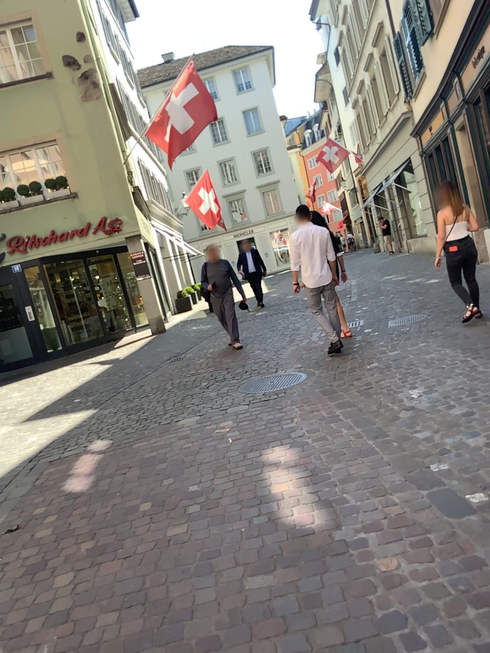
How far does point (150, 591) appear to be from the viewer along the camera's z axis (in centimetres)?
235

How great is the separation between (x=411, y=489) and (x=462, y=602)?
86 centimetres

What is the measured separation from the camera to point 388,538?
2359mm

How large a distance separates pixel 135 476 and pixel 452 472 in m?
2.12

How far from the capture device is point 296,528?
2611mm

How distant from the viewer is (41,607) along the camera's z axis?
8.03 feet

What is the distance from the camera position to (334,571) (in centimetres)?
220

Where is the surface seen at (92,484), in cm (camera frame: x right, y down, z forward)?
(-110, 115, 388)

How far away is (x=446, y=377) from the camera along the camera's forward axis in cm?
440

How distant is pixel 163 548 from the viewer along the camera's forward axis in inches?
106

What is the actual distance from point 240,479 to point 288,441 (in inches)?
23.7

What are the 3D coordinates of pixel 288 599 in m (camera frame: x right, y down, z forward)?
(0.16, 1.06, 2.09)

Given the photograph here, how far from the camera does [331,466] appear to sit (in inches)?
127

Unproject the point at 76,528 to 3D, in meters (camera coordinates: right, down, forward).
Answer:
(-1.00, 1.20, 3.20)

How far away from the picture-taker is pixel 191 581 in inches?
92.7
